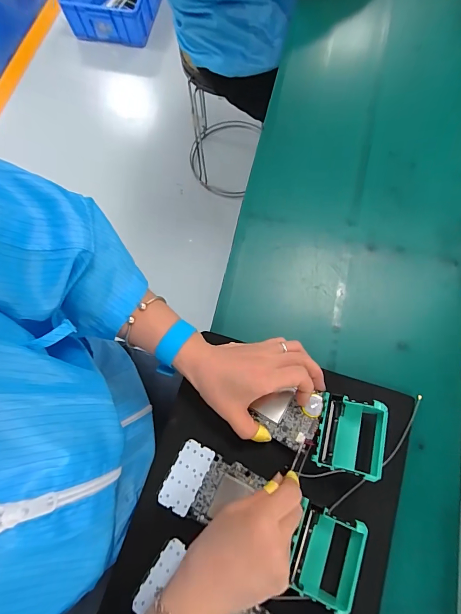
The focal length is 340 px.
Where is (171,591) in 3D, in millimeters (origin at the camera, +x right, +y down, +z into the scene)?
(-43, 216, 257)

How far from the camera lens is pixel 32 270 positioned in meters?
0.29

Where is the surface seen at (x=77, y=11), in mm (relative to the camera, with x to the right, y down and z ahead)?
(-653, -1278, 1501)

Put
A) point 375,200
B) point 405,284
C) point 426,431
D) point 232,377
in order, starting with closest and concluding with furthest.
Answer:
point 232,377 → point 426,431 → point 405,284 → point 375,200

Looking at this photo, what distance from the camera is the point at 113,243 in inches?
14.17

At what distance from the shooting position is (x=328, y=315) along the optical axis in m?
0.41

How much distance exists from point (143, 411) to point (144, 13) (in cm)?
184.5

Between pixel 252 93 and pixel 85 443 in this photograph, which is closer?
pixel 85 443

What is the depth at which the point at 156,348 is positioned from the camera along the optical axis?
0.34 meters

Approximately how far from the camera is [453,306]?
1.311 ft

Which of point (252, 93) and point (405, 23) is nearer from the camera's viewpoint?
point (405, 23)

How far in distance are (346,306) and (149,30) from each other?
1795mm

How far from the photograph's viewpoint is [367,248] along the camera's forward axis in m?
0.43

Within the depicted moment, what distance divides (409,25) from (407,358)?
58.6 centimetres

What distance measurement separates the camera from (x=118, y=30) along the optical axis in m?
1.56

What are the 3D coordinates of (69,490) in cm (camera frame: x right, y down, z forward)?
(-10.2, 11.7, 22.1)

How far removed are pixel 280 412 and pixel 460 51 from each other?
2.187ft

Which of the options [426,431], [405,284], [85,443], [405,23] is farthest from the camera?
[405,23]

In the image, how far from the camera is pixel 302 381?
31.8 cm

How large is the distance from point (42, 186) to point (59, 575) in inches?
11.70

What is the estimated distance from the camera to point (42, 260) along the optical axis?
0.30 meters

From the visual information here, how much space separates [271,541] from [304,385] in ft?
0.42

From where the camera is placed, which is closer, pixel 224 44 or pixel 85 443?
pixel 85 443
